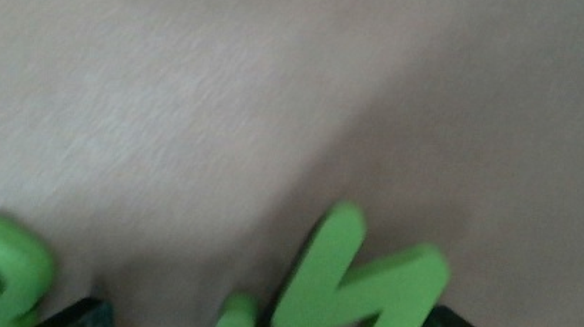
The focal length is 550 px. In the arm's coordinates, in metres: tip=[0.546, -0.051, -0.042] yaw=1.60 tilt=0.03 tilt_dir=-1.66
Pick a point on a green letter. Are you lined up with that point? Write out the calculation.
Green letter: pixel (393, 290)
Going straight down, the gripper lands at: (273, 295)
Error right in the picture ≈ 0.031 m
Error up in the picture ≈ 0.021 m
Picture right, in the arm's axes = (cos(yaw), sin(yaw)) = (cos(1.60), sin(1.60)) = (-0.029, 1.000)
Picture up, in the arm's axes = (-sin(yaw), cos(yaw)) = (-1.000, -0.029)
Move = error right × picture right + error up × picture up = 0.031 × (-0.029, 1.000) + 0.021 × (-1.000, -0.029) = (-0.022, 0.030) m
Target = tip + move = (0.546, -0.051) + (-0.022, 0.030) = (0.524, -0.021) m
Distance to move = √((-0.022)² + 0.030²) = 0.037 m
Lined up (within 0.02 m)? 0.037 ≥ 0.02, so no
